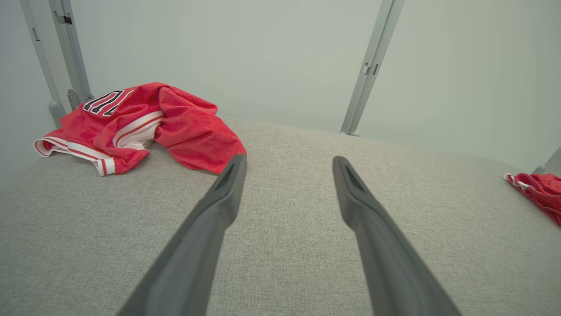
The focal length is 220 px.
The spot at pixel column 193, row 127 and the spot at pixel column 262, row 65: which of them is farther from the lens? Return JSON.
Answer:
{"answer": "spot at pixel column 262, row 65"}
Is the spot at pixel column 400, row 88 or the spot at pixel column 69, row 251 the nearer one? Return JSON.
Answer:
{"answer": "spot at pixel column 69, row 251"}
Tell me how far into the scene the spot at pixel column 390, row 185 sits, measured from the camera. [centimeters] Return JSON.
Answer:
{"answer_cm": 33.6}
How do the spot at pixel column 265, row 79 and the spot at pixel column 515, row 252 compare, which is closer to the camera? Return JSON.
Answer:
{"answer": "spot at pixel column 515, row 252"}
